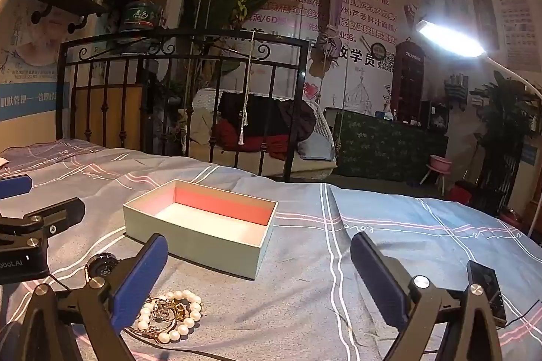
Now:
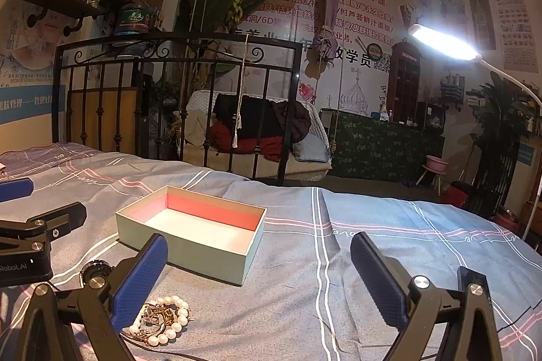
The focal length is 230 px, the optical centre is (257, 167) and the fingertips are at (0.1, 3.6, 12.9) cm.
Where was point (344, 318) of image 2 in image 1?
[359, 311]
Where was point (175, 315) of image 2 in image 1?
[186, 310]
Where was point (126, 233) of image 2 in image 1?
[133, 226]
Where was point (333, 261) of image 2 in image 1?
[345, 255]
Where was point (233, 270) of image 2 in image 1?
[246, 264]
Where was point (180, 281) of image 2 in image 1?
[191, 275]
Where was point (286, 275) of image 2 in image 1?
[300, 268]
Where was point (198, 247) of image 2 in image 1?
[211, 240]
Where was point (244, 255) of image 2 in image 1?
[259, 248]
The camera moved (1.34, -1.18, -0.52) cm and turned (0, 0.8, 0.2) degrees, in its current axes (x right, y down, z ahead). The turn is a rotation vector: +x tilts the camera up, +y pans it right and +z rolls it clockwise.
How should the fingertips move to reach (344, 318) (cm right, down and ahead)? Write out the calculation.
In image 1: (359, 311)
Lens distortion: too large to triangulate
Estimated depth ≈ 20.9 cm
Right of the camera ≈ 10.1 cm
Down from the camera ≈ 17.4 cm
From the fingertips = (right, down, depth) - fingertips = (10.1, 17.4, 20.9) - (0.1, 3.6, 12.9) = (10.0, 13.8, 8.0) cm
Between the fingers? no
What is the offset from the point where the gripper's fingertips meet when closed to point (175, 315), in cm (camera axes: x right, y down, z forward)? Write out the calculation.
In image 1: (186, 310)
Lens distortion: too large to triangulate
Estimated depth ≈ 19.3 cm
Right of the camera ≈ -8.6 cm
Down from the camera ≈ 15.4 cm
From the fingertips = (right, down, depth) - fingertips = (-8.6, 15.4, 19.3) - (0.1, 3.6, 12.9) = (-8.7, 11.8, 6.4) cm
Between the fingers? no
